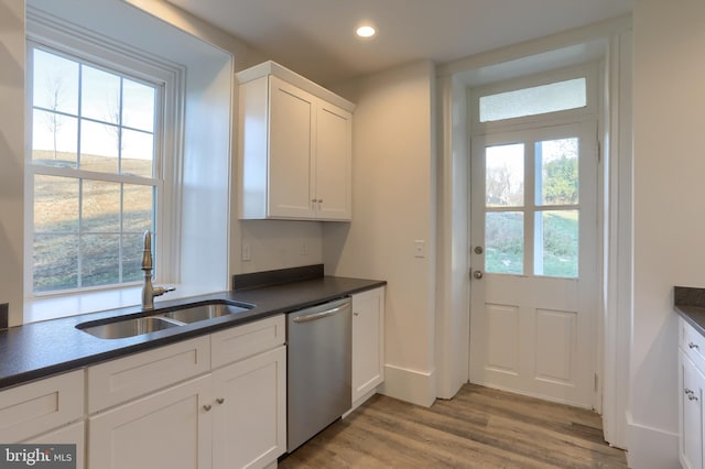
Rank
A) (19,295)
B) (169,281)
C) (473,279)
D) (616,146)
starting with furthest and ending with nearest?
(473,279), (169,281), (616,146), (19,295)

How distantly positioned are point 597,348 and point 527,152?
1484 millimetres

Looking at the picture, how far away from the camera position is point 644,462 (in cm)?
181

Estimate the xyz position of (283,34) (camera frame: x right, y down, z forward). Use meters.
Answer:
(-0.44, -1.28, 2.23)

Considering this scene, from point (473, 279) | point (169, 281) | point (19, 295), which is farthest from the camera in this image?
point (473, 279)

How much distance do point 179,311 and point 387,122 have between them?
1.96 metres

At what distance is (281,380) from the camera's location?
180 cm

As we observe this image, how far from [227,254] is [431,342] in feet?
5.19

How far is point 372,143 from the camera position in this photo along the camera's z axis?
278 cm

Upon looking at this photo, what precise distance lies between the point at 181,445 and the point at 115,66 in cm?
213

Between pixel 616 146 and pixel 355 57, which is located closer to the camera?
pixel 616 146

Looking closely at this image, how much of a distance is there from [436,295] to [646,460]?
4.65 ft

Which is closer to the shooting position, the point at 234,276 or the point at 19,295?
the point at 19,295

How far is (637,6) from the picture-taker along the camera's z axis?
183 cm

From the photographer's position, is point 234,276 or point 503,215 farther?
point 503,215

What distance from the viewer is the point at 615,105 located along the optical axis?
2023 mm

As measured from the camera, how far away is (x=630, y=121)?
1962mm

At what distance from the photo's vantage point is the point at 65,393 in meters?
1.05

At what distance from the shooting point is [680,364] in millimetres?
1722

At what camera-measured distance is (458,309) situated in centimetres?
278

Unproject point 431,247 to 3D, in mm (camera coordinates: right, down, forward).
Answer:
(580, 93, 2553)

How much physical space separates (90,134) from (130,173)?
29cm

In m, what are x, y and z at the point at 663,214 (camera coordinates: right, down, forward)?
(1.60, -0.10, 1.78)
